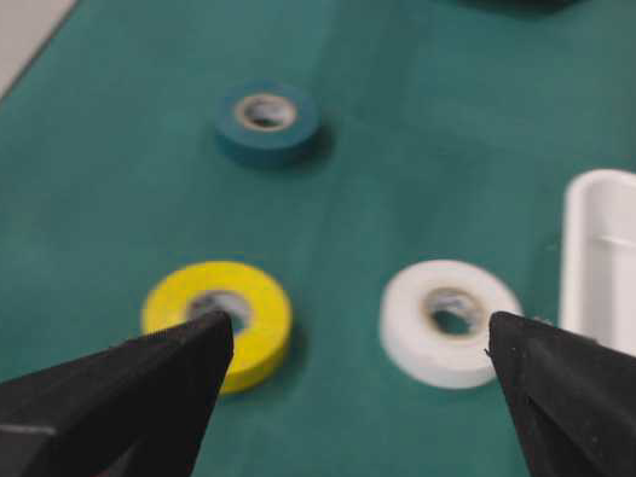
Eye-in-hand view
Input: So how far is the blue roll seen at (267, 121) from the white roll seen at (443, 359)? Roughly is fine.
Output: About 218mm.
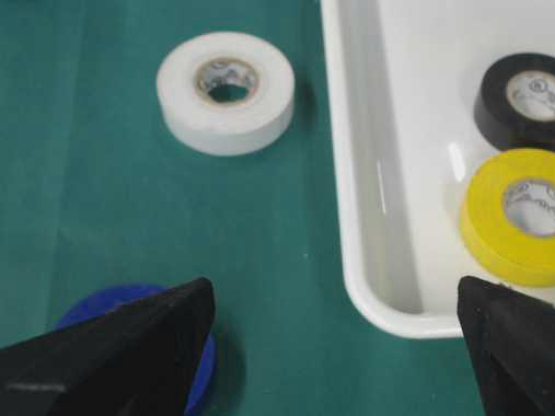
Input: So how far is the white roll seen at (210, 65) from the yellow tape seen at (539, 180)? Roughly is fine.
Output: About 194mm.
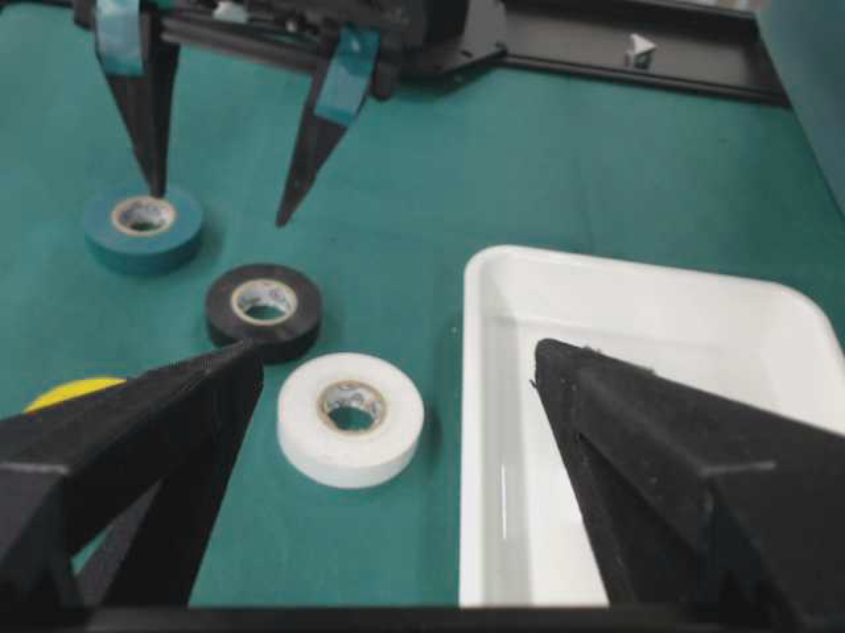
Input: So how far is the blue roll seen at (139, 234) from the black roll seen at (285, 332)? Roughly is fine.
Output: About 121mm.
